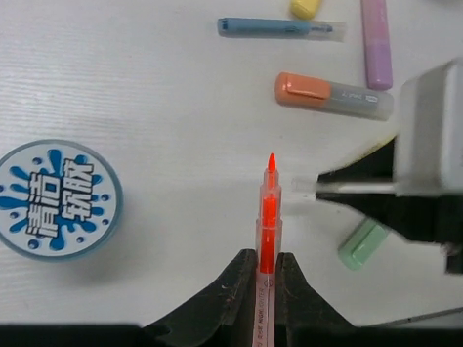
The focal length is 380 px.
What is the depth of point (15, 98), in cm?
24.7
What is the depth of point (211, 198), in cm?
29.6
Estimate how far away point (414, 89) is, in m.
0.140
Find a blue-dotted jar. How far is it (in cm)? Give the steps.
Position in the image: (52, 194)
Opposite edges: (53, 140), (53, 260)
Span in pixels = 260 − 140 = 120 px
True span ≈ 6.1 cm
Distance from the camera = focal length × true span ÷ span in pixels = 380 × 6.1 ÷ 120 = 19.3 cm
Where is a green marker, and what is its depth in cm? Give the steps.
Position in the image: (368, 236)
Opposite edges: (351, 235), (372, 252)
Span in pixels = √((372 − 351)² + (252 − 235)²) = 27 px
True span ≈ 2.4 cm
Distance from the camera = focal length × true span ÷ span in pixels = 380 × 2.4 ÷ 27 = 33.8 cm
